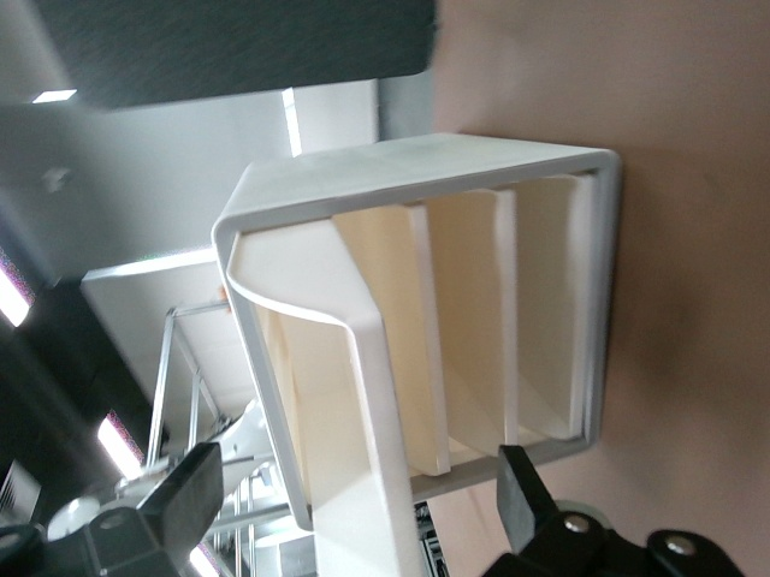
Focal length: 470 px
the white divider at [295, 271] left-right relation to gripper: Left
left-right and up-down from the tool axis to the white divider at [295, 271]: Left 3.7 centimeters; up 6.7 centimeters
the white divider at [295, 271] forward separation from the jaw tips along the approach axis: 7.9 centimeters
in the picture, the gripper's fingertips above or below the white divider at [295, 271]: Below
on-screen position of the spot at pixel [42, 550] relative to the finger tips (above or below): Below
